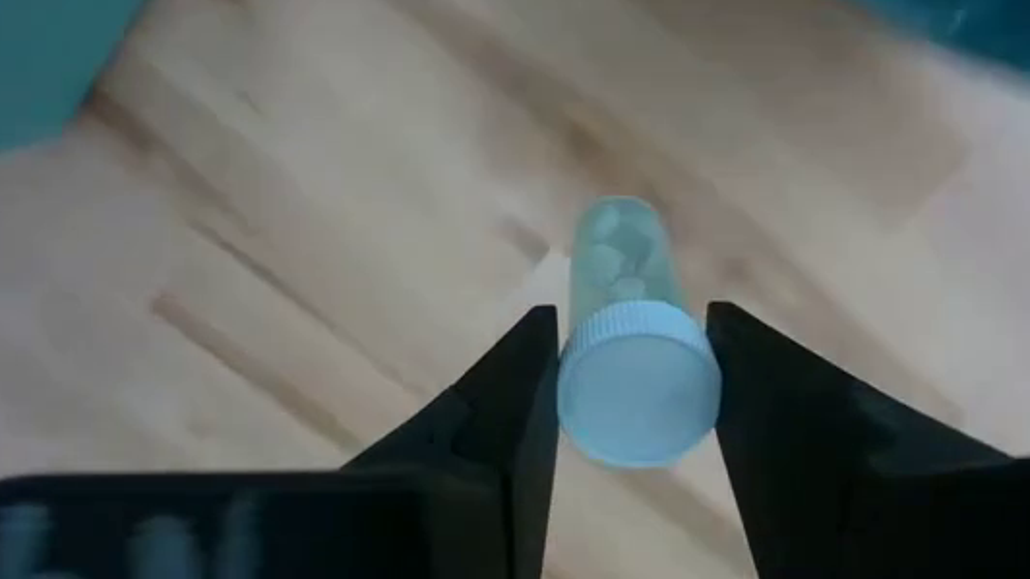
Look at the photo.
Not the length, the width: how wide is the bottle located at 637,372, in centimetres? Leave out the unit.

2.0

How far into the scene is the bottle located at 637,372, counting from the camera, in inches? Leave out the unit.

3.7

